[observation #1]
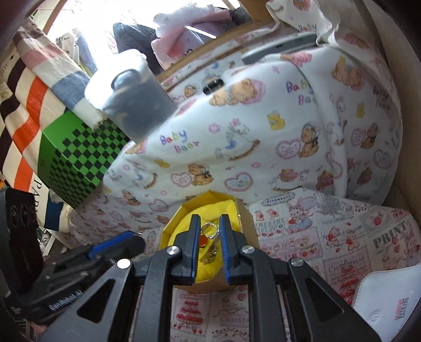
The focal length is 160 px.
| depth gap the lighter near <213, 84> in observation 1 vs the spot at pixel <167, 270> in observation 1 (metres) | 0.073 |
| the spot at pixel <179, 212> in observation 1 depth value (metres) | 0.221 |
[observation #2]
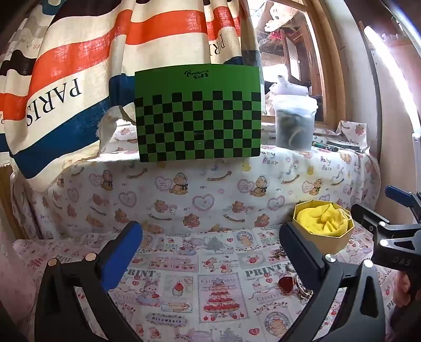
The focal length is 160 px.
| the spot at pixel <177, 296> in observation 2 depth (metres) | 0.149 |
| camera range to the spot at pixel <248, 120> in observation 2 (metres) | 0.204 |
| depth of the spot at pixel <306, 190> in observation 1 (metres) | 0.175 |
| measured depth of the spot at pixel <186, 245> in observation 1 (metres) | 0.083 |
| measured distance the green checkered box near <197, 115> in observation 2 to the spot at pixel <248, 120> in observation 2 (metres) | 0.067 |
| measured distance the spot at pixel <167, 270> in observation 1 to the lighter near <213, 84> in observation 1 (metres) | 0.152 |
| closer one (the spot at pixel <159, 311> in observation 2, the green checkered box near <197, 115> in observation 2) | spot at pixel <159, 311> in observation 2 |
